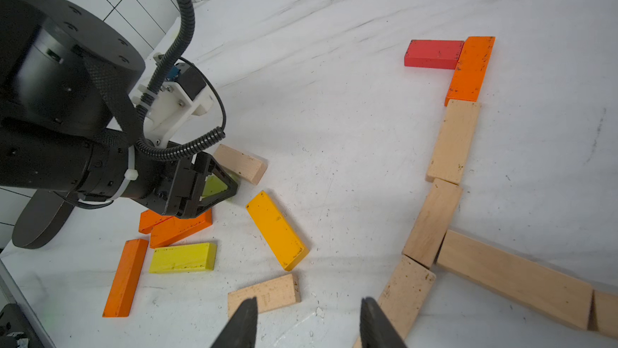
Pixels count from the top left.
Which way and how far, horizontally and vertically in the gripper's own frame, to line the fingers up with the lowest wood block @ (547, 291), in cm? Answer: Right 16.8 cm; down 5.6 cm
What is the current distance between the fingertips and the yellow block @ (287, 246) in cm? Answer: 15.6 cm
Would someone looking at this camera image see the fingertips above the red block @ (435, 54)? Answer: No
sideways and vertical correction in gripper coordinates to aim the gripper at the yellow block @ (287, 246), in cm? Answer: Left 2.4 cm; down 8.5 cm
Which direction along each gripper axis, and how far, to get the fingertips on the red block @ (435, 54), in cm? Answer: Right 15.3 cm; up 8.1 cm; forward 25.8 cm
